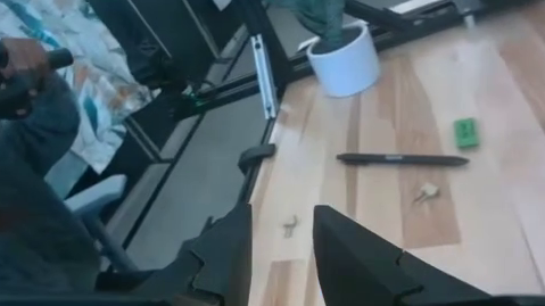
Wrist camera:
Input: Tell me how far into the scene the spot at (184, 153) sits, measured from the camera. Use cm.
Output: Approx. 268.5 centimetres.
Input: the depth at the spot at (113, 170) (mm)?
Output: Approx. 2380 millimetres.
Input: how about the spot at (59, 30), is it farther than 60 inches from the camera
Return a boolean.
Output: True
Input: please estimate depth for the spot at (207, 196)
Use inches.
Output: Approx. 82.9 inches.
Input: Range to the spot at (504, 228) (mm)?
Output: Approx. 306 millimetres.
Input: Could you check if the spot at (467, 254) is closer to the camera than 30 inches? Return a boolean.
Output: True
